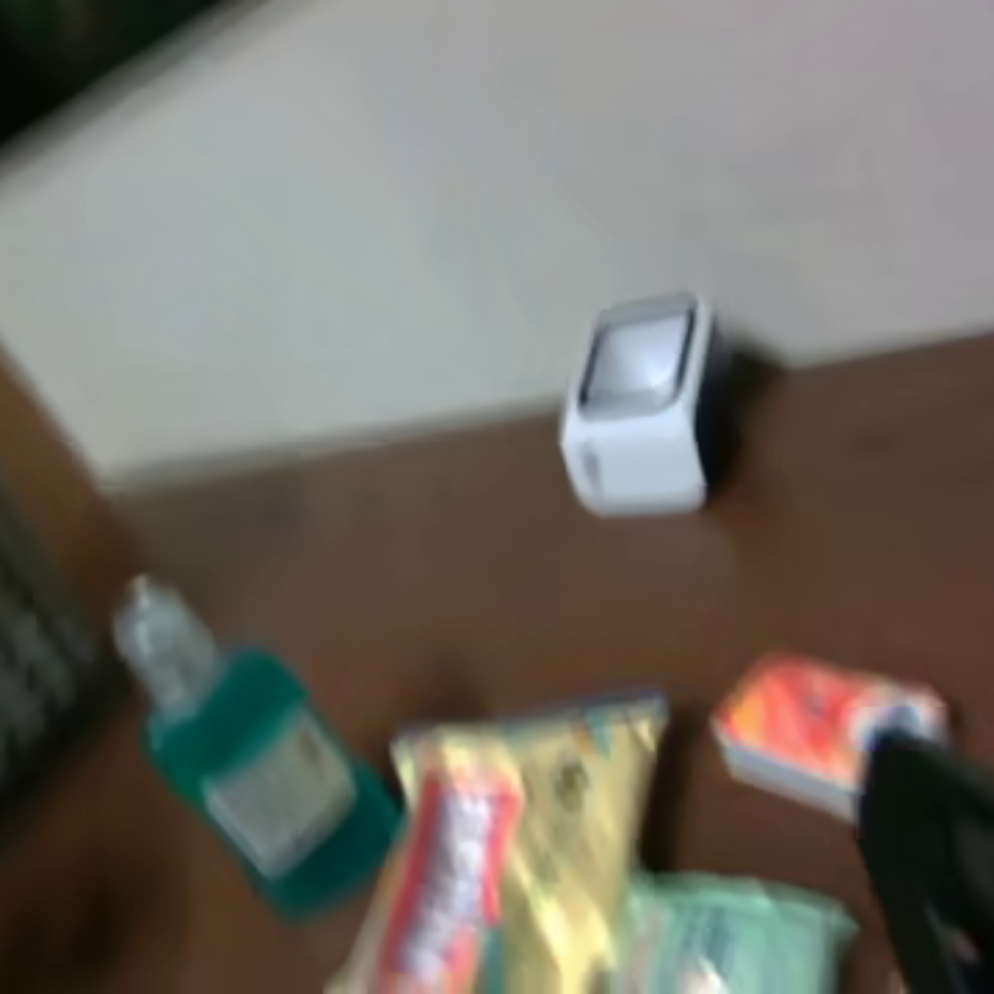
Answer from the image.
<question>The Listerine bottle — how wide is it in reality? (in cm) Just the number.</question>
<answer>6.7</answer>
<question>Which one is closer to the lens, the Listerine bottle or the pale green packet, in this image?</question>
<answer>pale green packet</answer>
